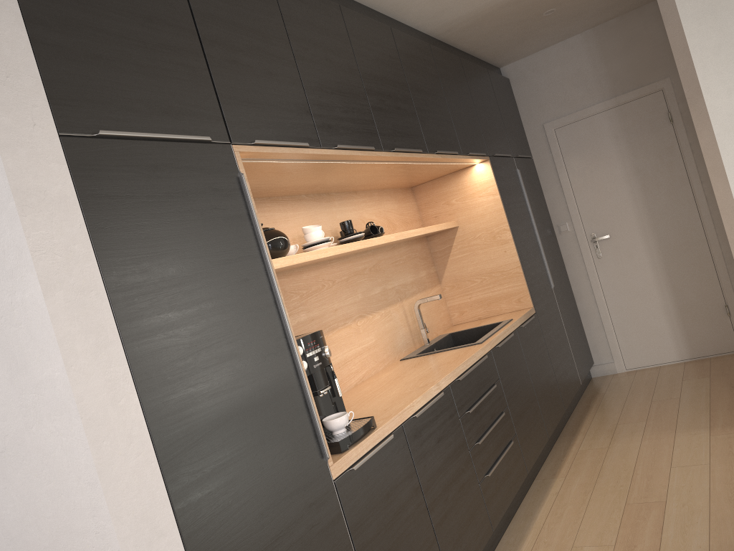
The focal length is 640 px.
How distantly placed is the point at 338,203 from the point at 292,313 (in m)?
0.87

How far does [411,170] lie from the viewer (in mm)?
3624

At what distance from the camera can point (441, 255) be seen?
4490mm

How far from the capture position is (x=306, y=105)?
2.41 meters

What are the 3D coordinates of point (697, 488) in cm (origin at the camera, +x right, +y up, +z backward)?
(153, -98, -293)

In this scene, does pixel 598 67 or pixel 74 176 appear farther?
pixel 598 67

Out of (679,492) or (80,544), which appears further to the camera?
(679,492)

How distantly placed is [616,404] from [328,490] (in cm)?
313

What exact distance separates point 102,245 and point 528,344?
3.01m

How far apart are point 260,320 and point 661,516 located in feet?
6.77

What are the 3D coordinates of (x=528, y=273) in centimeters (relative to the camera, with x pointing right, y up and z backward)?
(110, 1, -434)

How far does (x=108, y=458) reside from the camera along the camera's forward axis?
1346 millimetres

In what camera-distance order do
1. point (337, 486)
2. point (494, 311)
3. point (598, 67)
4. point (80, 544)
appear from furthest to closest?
point (598, 67)
point (494, 311)
point (337, 486)
point (80, 544)

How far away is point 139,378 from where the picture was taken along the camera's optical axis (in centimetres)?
146

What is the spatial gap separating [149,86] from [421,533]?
177 centimetres

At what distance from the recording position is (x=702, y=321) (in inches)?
192

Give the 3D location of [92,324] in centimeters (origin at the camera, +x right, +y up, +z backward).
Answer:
(-60, -11, -139)

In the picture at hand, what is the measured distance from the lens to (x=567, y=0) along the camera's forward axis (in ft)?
13.5

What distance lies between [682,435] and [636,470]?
0.48m

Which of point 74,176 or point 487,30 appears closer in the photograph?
point 74,176

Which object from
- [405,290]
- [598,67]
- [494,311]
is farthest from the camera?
[598,67]

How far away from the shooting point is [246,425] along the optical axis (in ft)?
5.63

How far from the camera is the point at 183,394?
156 cm
